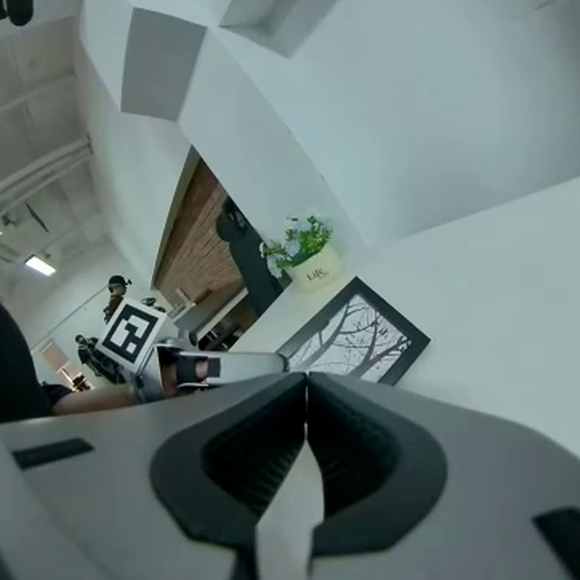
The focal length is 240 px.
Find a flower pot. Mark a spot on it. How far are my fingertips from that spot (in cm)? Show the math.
Where the fingertips would meet: at (300, 373), depth ~ 10.7 cm
Flower pot: at (311, 274), depth ~ 57.0 cm
Ahead = object depth - fingertip depth = 57.0 - 10.7 = 46.3 cm
Right of the fingertips ~ -0.1 cm
Down from the fingertips ~ -1.6 cm
Straight-line distance = sqrt(ahead**2 + right**2 + down**2) = sqrt(46.3**2 + (-0.1)**2 + (-1.6)**2) = 46.3 cm
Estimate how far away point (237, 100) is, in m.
0.55
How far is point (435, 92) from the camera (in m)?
0.45
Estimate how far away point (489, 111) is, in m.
0.41
